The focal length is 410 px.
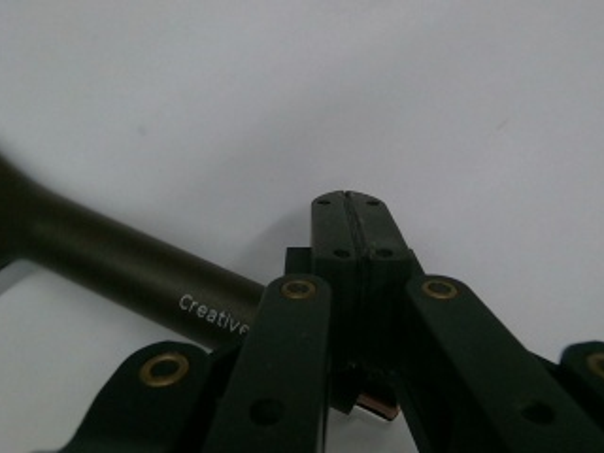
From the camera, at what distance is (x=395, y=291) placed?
0.076m

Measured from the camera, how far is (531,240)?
11.4cm

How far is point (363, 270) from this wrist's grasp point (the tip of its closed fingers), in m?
0.034

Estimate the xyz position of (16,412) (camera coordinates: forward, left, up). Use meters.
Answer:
(0.104, 0.071, -0.046)

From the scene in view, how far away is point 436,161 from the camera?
4.77 inches

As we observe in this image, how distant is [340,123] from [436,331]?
0.080 meters

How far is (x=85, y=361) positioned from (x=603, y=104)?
169 mm

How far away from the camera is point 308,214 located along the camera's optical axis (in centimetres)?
11.8

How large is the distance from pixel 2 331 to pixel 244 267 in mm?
65

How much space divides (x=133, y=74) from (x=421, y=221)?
0.101m

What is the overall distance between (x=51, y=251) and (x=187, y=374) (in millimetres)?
63

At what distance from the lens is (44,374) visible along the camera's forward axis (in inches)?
4.19

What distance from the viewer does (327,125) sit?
0.411ft

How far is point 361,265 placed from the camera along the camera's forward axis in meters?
0.078

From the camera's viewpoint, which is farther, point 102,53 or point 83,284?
point 102,53

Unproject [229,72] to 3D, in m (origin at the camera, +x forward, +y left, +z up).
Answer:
(0.131, 0.023, 0.049)

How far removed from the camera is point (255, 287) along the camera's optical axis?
9.3cm

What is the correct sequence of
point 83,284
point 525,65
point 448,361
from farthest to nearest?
1. point 525,65
2. point 83,284
3. point 448,361

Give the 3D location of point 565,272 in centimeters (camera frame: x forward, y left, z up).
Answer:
(11.1, -7.4, -1.3)

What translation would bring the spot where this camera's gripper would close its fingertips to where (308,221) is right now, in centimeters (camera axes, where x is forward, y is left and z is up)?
(0.6, 1.2, 0.3)

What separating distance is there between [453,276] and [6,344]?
0.120 metres

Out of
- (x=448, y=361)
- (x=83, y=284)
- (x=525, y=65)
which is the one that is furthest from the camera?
(x=525, y=65)

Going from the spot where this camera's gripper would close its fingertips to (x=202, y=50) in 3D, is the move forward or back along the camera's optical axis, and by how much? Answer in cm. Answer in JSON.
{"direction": "forward", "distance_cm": 2.3}

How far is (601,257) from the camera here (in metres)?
0.112

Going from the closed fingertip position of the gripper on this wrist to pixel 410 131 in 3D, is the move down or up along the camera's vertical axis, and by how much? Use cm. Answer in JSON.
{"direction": "up", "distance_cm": 3.1}

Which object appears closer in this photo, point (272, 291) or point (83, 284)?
point (272, 291)

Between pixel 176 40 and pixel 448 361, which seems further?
pixel 176 40
